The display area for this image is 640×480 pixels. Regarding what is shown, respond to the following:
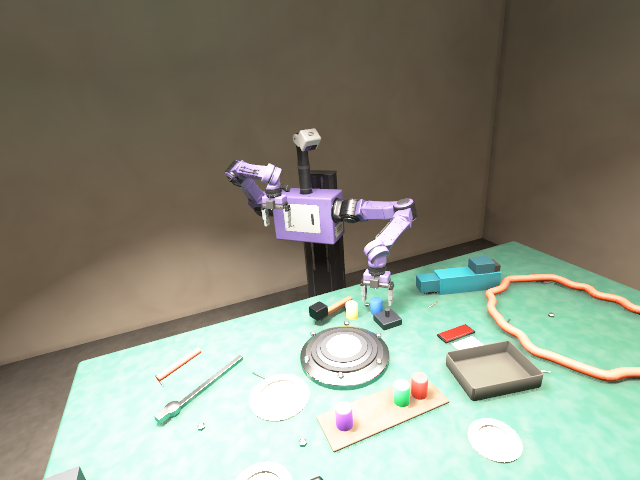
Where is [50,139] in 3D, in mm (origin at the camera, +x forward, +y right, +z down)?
(2212, -1615, -602)

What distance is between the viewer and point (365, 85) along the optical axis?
284.3 cm

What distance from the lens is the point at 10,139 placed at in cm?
214.1

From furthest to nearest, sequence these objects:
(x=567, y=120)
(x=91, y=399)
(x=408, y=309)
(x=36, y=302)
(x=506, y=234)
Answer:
(x=506, y=234), (x=567, y=120), (x=36, y=302), (x=408, y=309), (x=91, y=399)

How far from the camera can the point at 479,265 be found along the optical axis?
1.524m

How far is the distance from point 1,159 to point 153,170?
809 mm

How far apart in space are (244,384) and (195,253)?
1.787 m

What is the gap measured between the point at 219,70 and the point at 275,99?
41.3 centimetres

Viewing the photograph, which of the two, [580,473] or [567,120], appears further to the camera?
[567,120]

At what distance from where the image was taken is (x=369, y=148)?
303.4 cm

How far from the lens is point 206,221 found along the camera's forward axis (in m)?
2.726

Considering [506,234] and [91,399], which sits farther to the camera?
[506,234]

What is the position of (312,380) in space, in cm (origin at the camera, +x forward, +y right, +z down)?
(115.6, -2.3, 44.0)

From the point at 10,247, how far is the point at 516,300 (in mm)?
2863

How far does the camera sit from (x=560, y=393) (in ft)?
3.424

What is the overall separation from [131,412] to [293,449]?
0.516 meters

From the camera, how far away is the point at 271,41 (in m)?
2.491

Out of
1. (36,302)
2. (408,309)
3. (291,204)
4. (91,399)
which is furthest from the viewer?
(36,302)

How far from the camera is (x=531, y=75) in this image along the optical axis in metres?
2.993

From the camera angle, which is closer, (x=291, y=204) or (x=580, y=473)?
(x=580, y=473)

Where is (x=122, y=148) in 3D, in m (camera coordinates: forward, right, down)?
(2.368, -1.268, -0.587)

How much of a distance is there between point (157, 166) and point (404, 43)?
2.057 metres

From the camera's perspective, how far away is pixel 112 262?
257.3cm
